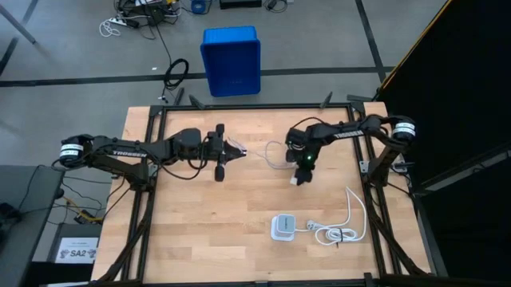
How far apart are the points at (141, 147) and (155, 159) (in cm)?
5.4
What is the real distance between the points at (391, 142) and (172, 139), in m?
0.646
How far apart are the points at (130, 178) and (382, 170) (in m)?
0.883
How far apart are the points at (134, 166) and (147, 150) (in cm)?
18.6
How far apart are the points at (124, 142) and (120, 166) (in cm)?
15.1
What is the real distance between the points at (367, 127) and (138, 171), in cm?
76.5
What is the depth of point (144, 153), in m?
0.748
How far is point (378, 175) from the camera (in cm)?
90.8
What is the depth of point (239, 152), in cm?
85.1
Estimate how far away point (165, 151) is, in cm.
77.8
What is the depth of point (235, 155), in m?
0.843
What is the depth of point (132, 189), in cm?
93.8
